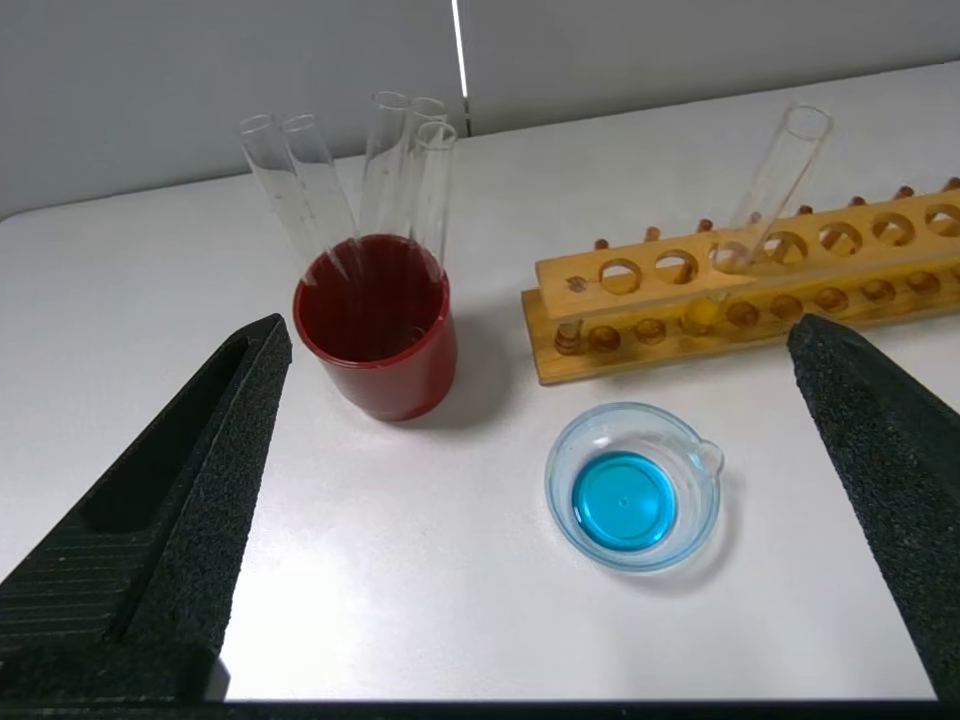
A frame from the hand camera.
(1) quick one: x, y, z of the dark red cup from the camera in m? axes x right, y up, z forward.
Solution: (-0.068, 0.018, 0.396)
